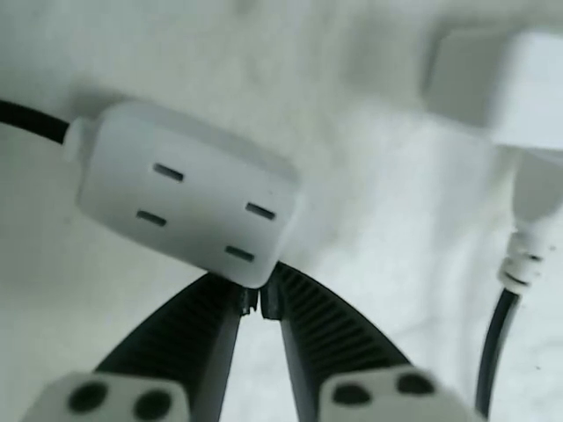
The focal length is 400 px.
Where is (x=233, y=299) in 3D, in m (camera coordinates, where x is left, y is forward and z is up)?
(0.016, 0.111, -0.025)

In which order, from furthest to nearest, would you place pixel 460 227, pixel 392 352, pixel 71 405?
pixel 460 227
pixel 392 352
pixel 71 405

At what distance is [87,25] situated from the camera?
9.4 cm

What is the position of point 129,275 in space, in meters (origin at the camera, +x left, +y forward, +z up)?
(0.048, 0.119, -0.019)

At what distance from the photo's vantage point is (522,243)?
11.4 cm

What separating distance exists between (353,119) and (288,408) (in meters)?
0.10

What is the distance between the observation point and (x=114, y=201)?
10.8 cm

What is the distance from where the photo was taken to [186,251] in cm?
11.4

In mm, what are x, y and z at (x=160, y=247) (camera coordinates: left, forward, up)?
(37, 113, -10)

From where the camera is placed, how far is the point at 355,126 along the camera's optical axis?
103mm

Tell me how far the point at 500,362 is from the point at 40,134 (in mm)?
155

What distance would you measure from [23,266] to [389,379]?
10.5cm

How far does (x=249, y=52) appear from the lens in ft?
0.32

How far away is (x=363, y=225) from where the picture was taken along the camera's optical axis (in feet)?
0.37

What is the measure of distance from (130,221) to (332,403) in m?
0.07

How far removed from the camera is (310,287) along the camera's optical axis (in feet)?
0.37

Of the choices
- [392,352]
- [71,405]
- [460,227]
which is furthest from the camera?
[460,227]

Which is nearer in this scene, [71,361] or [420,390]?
[420,390]

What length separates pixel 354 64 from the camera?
3.86 inches

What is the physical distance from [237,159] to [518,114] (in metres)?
0.07

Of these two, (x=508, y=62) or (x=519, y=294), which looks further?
(x=519, y=294)

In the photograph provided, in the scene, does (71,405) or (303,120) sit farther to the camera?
(303,120)

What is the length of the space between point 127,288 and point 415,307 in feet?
0.29
